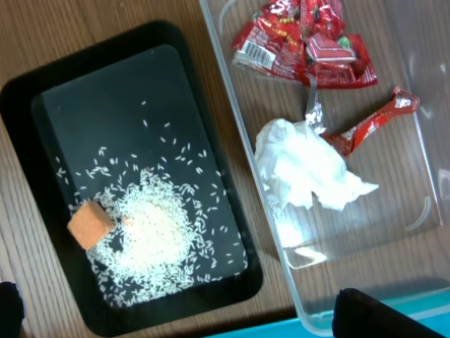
To center the red wrapper at 402,105 on the tool axis, the gripper moves 20 centimetres to the right and 1 centimetre up.
In the gripper's forward direction, the gap from the tips to the red wrapper at 402,105 measures 23 centimetres.
Projected onto the approach axis, the distance from the fingertips to the black tray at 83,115 comes to 26 centimetres.
Relative to my fingers, the black tray is on my left.
